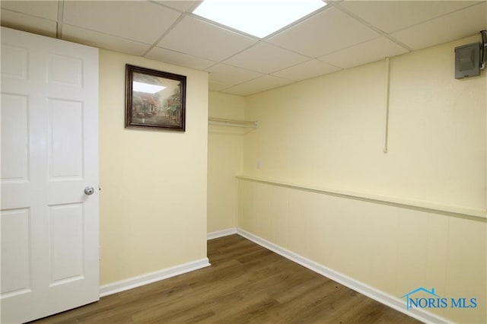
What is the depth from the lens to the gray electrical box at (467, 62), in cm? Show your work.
Opposite edges: (467, 44), (467, 77)
Actual span across the view ~ 25.6 cm
Span in the image = 77 - 44 = 33 px
Focal length ~ 250 px
Distance from the camera = focal length * actual span / span in the image = 250 * 25.6 / 33 = 193.9 cm
